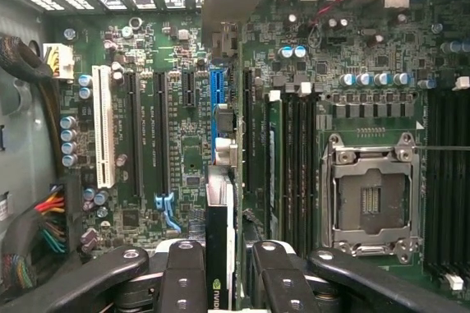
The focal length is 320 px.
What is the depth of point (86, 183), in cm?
23.6
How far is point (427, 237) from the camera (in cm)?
24.8
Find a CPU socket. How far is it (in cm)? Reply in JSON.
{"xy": [370, 181], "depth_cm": 24.3}
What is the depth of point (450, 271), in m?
0.24
